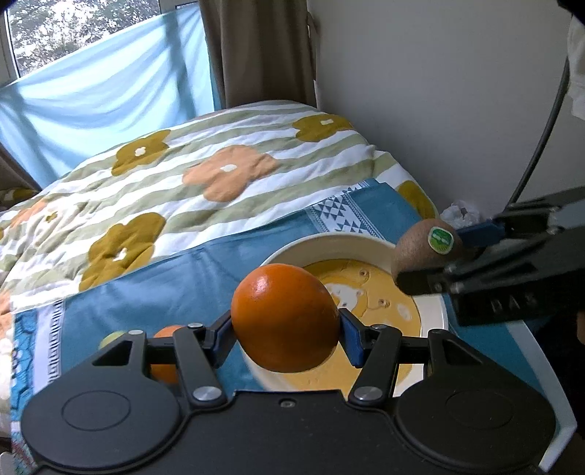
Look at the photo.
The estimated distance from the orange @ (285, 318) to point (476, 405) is 3.2 inches.
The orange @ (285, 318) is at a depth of 4.4 inches.
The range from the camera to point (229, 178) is 30.0 inches.
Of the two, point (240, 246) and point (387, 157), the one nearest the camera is point (240, 246).
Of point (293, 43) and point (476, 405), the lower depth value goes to point (476, 405).
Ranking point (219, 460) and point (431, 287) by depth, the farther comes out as point (431, 287).
